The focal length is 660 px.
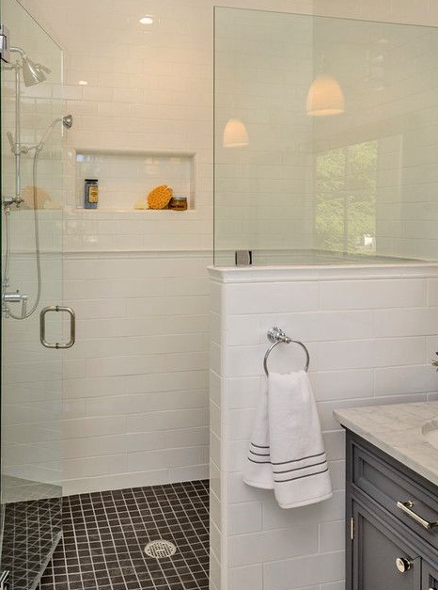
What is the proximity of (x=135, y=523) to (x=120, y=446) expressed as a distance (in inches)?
20.2

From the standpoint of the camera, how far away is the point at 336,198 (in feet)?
7.70

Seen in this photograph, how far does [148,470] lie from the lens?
145 inches

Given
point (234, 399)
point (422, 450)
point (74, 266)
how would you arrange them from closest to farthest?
1. point (422, 450)
2. point (234, 399)
3. point (74, 266)

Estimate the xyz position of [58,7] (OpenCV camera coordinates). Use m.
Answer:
(-0.82, -1.47, 3.41)

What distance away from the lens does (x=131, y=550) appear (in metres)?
2.96

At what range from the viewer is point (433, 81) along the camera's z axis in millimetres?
2441

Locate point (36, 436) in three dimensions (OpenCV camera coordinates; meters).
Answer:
(-0.70, 0.54, 2.61)

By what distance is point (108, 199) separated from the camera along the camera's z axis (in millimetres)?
3663

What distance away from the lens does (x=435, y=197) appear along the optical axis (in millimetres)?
2476

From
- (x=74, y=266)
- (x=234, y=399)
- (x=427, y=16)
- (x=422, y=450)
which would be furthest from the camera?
(x=74, y=266)

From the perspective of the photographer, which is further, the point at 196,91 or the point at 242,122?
the point at 196,91

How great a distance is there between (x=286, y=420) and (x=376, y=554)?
0.48 m

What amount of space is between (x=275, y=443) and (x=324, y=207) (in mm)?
841

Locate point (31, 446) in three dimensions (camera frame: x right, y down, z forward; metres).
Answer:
(-0.71, 0.57, 2.55)

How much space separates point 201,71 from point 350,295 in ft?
6.37

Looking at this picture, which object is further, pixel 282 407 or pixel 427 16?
pixel 427 16

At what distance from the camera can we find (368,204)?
2403mm

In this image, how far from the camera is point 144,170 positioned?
370cm

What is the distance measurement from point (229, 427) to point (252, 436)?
3.3 inches

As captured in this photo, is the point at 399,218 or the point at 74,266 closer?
the point at 399,218

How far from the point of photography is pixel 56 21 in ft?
11.2

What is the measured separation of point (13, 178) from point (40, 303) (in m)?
0.56
